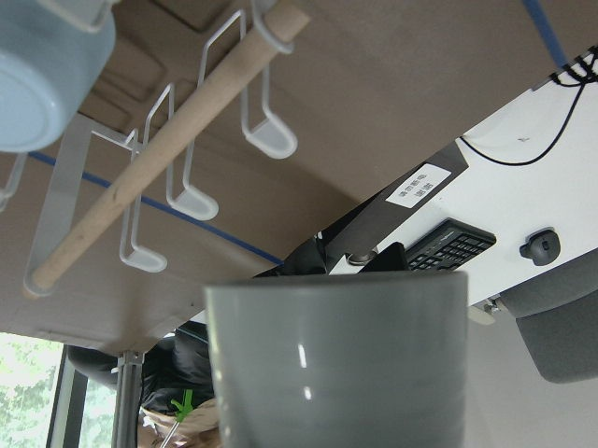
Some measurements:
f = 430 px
Question: the point at (272,191) or the point at (133,42) nearer to camera
Answer: The point at (133,42).

Question: distance camera the point at (281,118)
Answer: 412 millimetres.

Question: So how far away from us is the point at (543,336) in this picture?
Answer: 1532 millimetres.

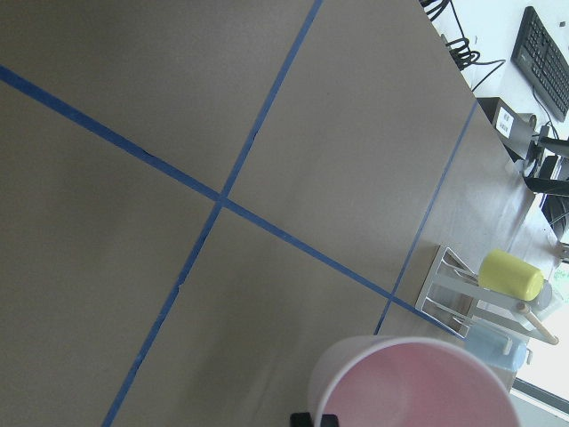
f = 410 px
Question: the point at (80,236) or the point at (431,149) nearer to camera
Answer: The point at (80,236).

Question: distance camera the point at (174,89)
Answer: 396 millimetres.

Question: So how far away from us is the point at (351,326) in this picture?
Answer: 651 millimetres.

